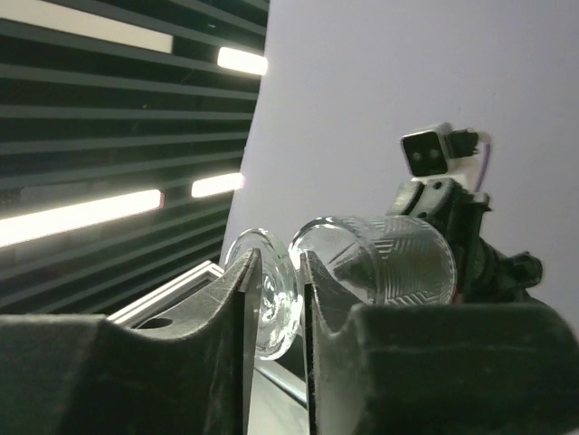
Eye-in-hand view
What's the distance to the point at <27, 39> from the camera position? 1.54 meters
Depth to the point at <158, 205>, please. 2.32 meters
Looking at this photo, what's the depth of the point at <520, 63>? 0.51 meters
Which lies at a shorter distance from the camera: the point at <243, 55> or the point at <494, 302>? the point at <494, 302>
